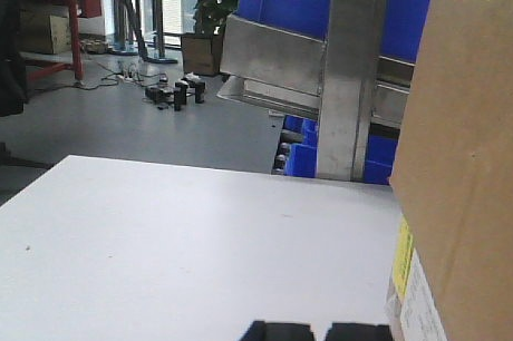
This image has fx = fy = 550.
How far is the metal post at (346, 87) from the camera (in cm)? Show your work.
Physical span ≈ 6.2 cm
Opposite edges: (323, 85), (372, 91)
Span in pixels = √((372 - 323)² + (91 - 85)²) = 49 px
Distance from the camera = focal length × physical span / span in pixels = 550 × 6.2 / 49 = 69.6 cm
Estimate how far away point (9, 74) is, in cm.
205.5
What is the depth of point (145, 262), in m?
0.498
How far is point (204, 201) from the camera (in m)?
0.633
